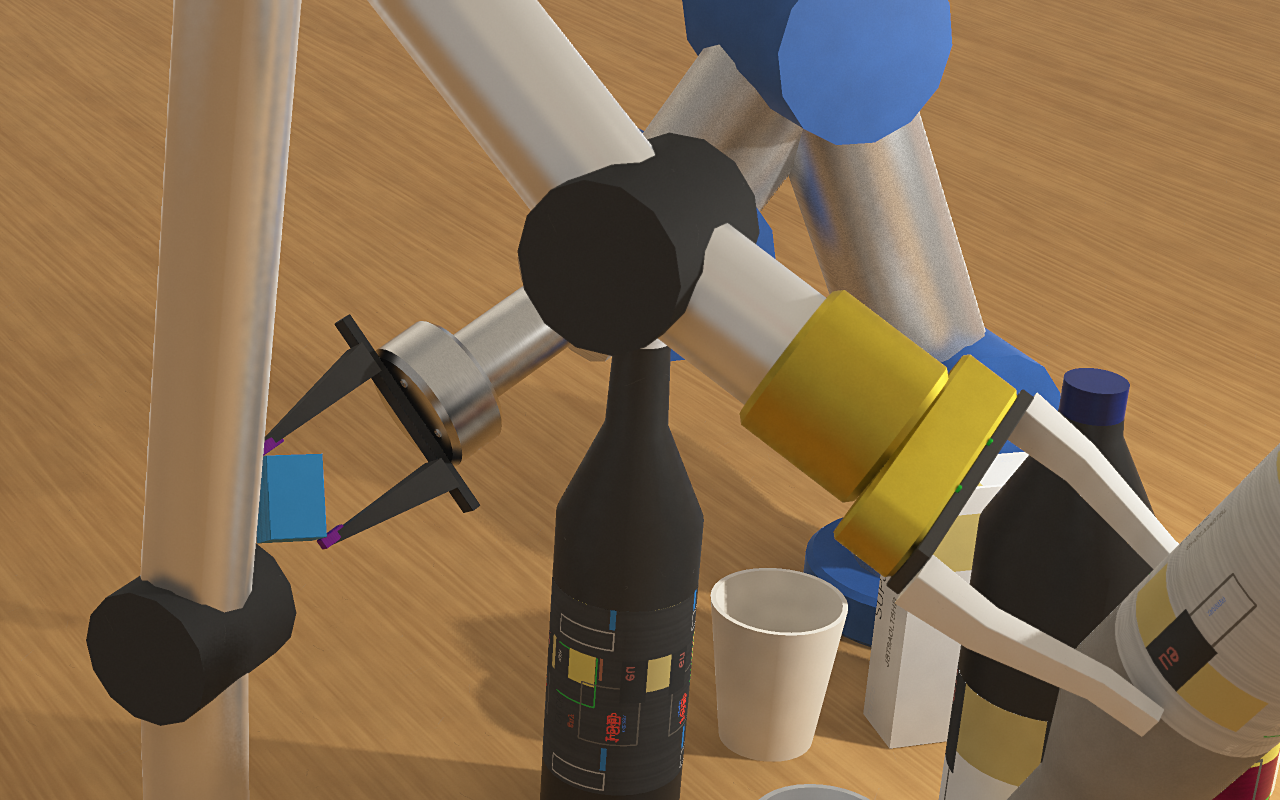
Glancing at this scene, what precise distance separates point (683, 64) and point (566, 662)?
1.606 metres

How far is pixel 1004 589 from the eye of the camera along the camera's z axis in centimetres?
102.3

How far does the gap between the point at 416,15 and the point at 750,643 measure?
0.507 meters

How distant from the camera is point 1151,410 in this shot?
5.832 feet

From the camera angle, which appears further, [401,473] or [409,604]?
[401,473]

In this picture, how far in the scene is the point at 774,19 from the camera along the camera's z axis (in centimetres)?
118.3

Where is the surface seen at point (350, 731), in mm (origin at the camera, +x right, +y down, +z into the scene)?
(-166, 191, 1270)

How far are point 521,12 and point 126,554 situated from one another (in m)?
0.720

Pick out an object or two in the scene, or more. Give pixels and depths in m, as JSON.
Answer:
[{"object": "block", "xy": [291, 499], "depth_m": 1.211}, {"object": "cup", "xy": [770, 664], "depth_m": 1.234}]

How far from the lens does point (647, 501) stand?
43.31 inches

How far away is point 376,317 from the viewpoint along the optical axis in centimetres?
185.0

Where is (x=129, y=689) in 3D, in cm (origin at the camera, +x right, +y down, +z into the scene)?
(-23.8, 13.5, 102.9)

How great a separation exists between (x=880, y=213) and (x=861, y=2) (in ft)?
0.451

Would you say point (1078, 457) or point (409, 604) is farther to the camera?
point (409, 604)

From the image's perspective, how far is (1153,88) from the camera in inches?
105.99

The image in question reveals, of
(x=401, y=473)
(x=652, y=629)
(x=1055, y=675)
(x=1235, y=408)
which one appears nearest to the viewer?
(x=1055, y=675)

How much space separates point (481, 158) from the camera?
2264 millimetres

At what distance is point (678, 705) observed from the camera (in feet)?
3.792
